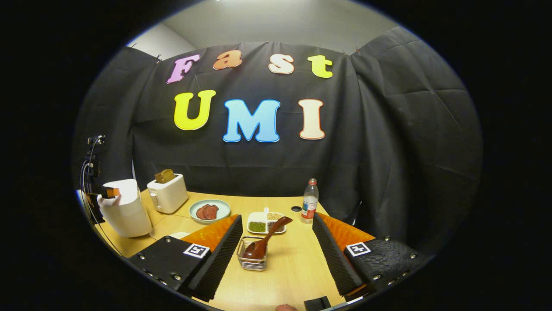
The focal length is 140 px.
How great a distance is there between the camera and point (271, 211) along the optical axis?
0.632 metres

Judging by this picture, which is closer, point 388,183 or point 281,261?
point 281,261

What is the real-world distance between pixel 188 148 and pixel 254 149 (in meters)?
0.471

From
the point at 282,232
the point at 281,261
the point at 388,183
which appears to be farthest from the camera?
the point at 388,183

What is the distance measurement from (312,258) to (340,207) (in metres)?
0.598

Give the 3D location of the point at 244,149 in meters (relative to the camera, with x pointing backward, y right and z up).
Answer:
(-0.838, -0.195, 0.061)

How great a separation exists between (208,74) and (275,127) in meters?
0.694

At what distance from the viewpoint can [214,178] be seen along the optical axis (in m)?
0.846

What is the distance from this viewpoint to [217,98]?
78.7 centimetres

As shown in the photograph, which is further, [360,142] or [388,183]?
[360,142]

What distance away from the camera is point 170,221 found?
423 mm

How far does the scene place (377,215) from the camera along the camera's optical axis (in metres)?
0.554

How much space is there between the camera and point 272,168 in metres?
0.860

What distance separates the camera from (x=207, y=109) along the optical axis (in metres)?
0.786

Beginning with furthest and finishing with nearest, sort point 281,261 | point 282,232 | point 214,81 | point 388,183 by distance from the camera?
point 214,81 → point 388,183 → point 282,232 → point 281,261

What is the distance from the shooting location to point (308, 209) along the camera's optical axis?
0.515m

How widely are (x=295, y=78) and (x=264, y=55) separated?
0.349 meters

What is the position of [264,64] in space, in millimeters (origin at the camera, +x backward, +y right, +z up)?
(-790, -85, 773)

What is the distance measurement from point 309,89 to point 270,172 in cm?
69.0

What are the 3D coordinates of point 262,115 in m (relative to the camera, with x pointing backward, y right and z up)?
(-0.823, -0.086, 0.296)

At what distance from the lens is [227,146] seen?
82.9 centimetres

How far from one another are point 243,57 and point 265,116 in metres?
0.603
